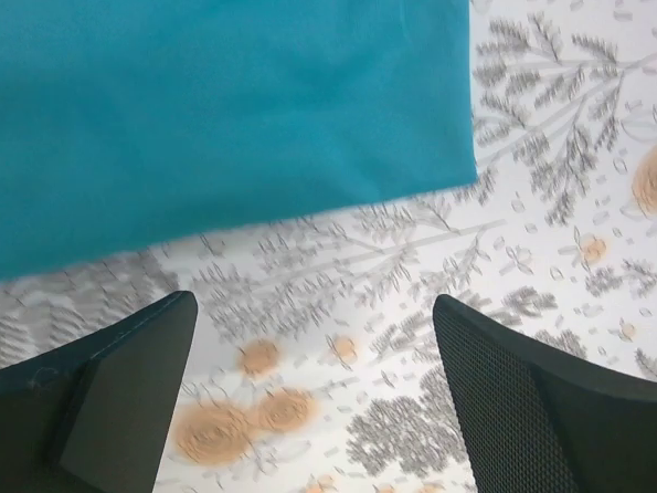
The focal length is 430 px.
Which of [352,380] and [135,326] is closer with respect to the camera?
[135,326]

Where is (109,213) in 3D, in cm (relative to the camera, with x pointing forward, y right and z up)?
(18.2, -9.4, 1.4)

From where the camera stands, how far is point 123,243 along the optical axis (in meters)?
0.19

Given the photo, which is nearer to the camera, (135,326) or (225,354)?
(135,326)

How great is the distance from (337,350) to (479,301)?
82 mm

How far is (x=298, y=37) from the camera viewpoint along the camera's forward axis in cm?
17.1

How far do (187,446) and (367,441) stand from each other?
10.4 centimetres

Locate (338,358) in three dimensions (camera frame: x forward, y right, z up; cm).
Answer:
(23.3, 0.5, -6.0)

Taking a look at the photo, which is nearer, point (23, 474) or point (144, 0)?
point (23, 474)

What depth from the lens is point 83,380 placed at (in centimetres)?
7.8

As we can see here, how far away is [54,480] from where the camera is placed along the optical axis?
7.1 cm

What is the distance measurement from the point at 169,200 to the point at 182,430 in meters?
0.13

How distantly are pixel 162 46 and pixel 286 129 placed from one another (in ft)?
0.19

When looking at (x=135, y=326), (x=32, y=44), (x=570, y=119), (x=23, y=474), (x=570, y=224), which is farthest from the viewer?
(x=570, y=224)

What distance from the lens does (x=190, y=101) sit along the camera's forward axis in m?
0.17

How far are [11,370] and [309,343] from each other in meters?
0.16

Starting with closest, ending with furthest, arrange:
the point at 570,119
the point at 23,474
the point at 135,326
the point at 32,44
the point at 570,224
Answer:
the point at 23,474
the point at 135,326
the point at 32,44
the point at 570,119
the point at 570,224

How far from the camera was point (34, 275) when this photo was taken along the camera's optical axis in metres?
0.19

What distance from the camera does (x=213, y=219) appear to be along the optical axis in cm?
19.1

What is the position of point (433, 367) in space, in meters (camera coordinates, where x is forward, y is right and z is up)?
(0.247, 0.059, -0.069)

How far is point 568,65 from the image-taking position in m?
0.20

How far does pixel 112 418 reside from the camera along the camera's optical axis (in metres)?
0.09

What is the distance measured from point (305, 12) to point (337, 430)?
8.46 inches
